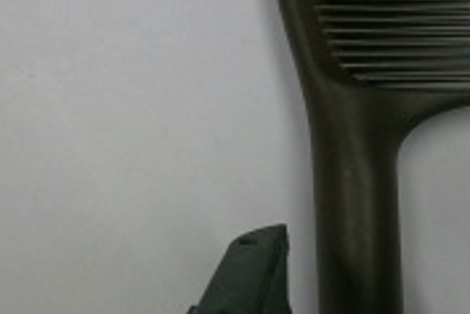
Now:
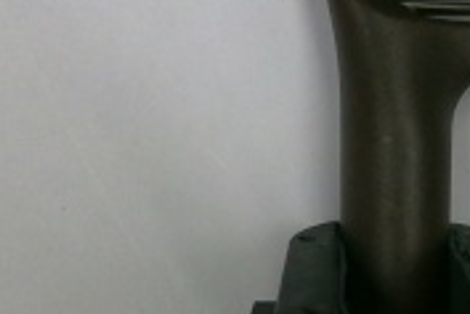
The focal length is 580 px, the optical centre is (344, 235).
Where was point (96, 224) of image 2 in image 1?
[121, 255]
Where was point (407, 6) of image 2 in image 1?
[358, 78]
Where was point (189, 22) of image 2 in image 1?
[193, 96]
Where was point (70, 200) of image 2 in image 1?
[100, 237]
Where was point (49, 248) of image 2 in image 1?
[82, 277]
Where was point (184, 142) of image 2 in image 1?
[191, 187]
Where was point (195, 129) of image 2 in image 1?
[199, 176]
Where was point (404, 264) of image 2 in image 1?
[367, 269]
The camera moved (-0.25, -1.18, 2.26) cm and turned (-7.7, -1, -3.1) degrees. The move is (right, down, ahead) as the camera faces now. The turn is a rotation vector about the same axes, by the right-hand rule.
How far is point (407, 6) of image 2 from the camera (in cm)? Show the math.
Same point in image 1: (358, 78)
Lens distortion: small
With the camera's turn undone = (358, 78) rotated by (7.7, 1, 3.1) degrees = (380, -8)
Shift in x = 380 − 407 = -27 px
Pixels from centre = 380 − 344 = 36 px
Depth = (focal length × move right − pixels from centre × move ahead) ÷ shift = (580 × (-0.25) − 36 × 2.26) ÷ (-27) = (-145 − 81.36) ÷ (-27) = -226.36 ÷ (-27) = 8.4 cm
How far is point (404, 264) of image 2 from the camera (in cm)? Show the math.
Same point in image 1: (367, 269)
Lens distortion: small
With the camera's turn undone = (367, 269) rotated by (7.7, 1, 3.1) degrees = (377, 192)
Shift in y = 192 − 264 = -72 px
Pixels from centre = 192 − 235 = -43 px
Depth = (focal length × move down − pixels from centre × move ahead) ÷ shift = (580 × (-1.18) − (-43) × 2.26) ÷ (-72) = (-684.4 − (-97.18)) ÷ (-72) = -587.22 ÷ (-72) = 8.2 cm
